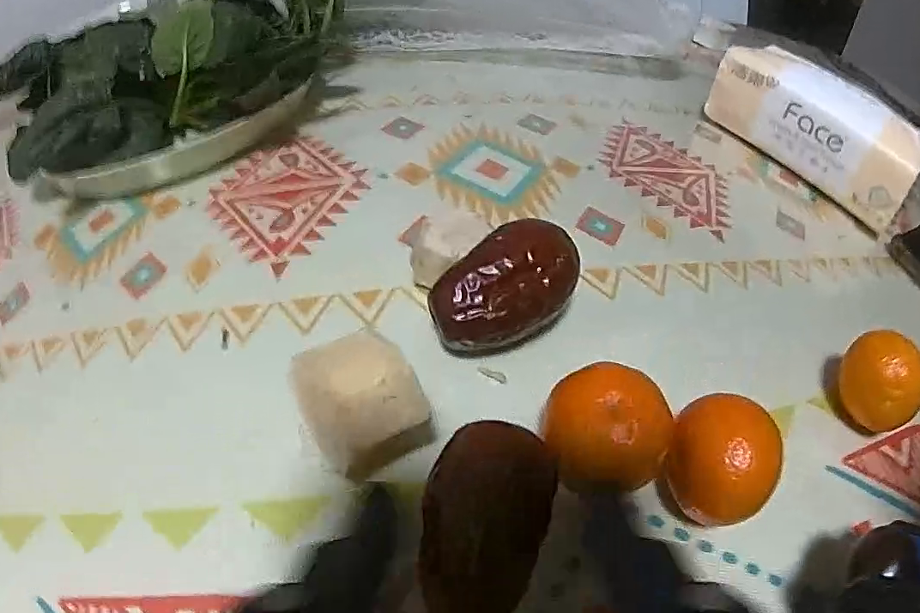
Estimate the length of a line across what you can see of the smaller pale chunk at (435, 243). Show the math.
Actual size: about 2.7 cm
Endpoints: (411, 266), (469, 212)
Size in the image = sqrt((469 - 411)^2 + (266 - 212)^2) = 79 px
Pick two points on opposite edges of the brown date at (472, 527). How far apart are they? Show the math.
Actual size: about 2.7 cm
Endpoints: (420, 515), (541, 545)
Size in the image = sqrt((541 - 420)^2 + (545 - 515)^2) = 125 px
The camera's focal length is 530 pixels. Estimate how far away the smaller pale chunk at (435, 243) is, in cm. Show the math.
Distance = focal length * actual size / size in the image = 530 * 2.7 / 79 = 18.1 cm
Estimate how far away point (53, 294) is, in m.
0.158
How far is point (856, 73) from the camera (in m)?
0.543
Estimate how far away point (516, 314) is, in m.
0.149
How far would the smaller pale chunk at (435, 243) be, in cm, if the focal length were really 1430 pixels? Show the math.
Distance = focal length * actual size / size in the image = 1430 * 2.7 / 79 = 48.9 cm
